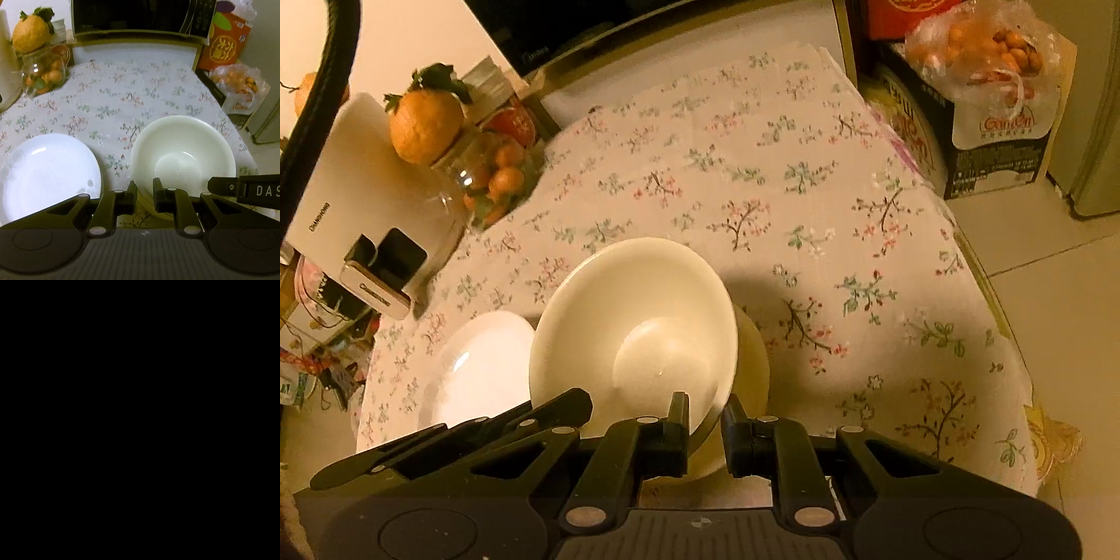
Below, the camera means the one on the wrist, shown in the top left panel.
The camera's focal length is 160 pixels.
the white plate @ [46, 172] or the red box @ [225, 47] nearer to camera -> white plate
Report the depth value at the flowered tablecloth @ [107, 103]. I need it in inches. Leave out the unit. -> 13.5
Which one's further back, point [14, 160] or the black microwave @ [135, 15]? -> black microwave @ [135, 15]
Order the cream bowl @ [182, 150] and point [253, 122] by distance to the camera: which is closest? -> cream bowl @ [182, 150]
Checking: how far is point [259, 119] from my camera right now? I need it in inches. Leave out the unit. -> 26.4
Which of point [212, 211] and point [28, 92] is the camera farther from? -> point [28, 92]
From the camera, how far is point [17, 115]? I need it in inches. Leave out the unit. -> 11.7
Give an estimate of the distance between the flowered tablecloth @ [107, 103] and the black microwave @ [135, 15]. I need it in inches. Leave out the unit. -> 11.2
